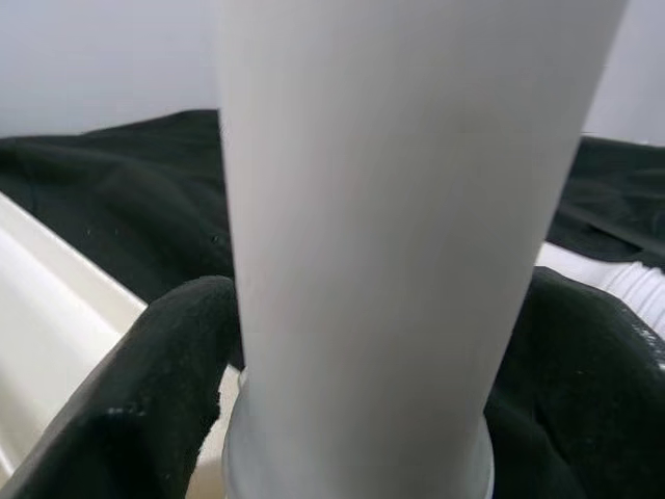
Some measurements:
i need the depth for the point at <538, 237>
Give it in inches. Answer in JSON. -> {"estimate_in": 2.4}
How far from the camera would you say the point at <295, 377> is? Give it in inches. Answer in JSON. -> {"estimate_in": 2.4}
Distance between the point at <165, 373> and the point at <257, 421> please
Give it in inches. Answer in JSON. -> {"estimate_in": 0.7}
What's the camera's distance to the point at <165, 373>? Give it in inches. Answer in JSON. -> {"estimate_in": 2.5}
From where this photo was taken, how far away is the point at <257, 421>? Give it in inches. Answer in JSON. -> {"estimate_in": 2.8}
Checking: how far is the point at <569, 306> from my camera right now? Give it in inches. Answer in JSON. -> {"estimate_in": 2.8}
